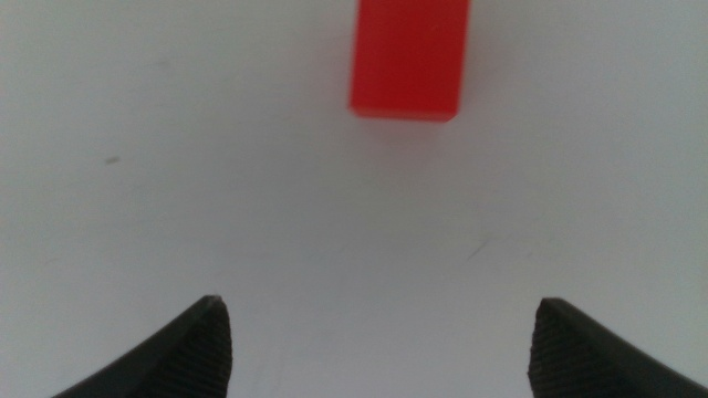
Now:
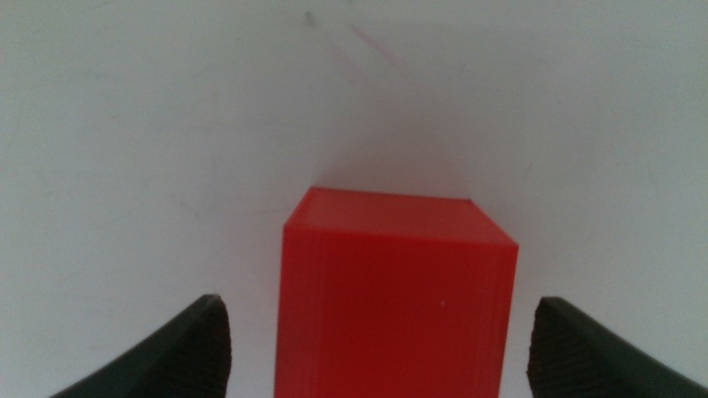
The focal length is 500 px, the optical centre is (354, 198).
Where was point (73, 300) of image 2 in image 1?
[227, 107]
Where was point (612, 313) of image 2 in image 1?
[570, 112]
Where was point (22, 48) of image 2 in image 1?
out of view
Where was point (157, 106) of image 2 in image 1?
out of view
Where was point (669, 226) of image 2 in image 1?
[604, 53]
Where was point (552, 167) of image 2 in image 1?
[528, 16]
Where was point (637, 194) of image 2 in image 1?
[582, 32]
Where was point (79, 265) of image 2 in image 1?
[233, 84]
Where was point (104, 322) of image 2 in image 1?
[246, 121]
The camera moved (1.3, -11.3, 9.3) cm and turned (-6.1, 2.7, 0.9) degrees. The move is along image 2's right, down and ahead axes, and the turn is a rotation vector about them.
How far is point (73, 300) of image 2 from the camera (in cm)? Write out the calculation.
Match in image 1: (227, 107)
Lens distortion: small
With the camera's turn undone = (227, 107) rotated by (6.1, -2.7, -0.9) degrees = (196, 51)
Shift in y = 51 - 300 = -249 px
Pixels from centre = 51 - 198 = -147 px
Depth = (focal length × move down - pixels from centre × move ahead) / shift = (500 × (-11.3) - (-147) × 9.3) / (-249) = (-5650 - (-1367.1)) / (-249) = -4282.9 / (-249) = 17.2 cm
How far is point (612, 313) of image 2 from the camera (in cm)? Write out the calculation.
Match in image 1: (570, 112)
Lens distortion: small
With the camera's turn undone = (570, 112) rotated by (6.1, -2.7, -0.9) degrees = (546, 55)
Shift in y = 55 - 313 = -258 px
Pixels from centre = 55 - 198 = -143 px
Depth = (focal length × move down - pixels from centre × move ahead) / shift = (500 × (-11.3) - (-143) × 9.3) / (-258) = (-5650 - (-1329.9)) / (-258) = -4320.1 / (-258) = 16.7 cm
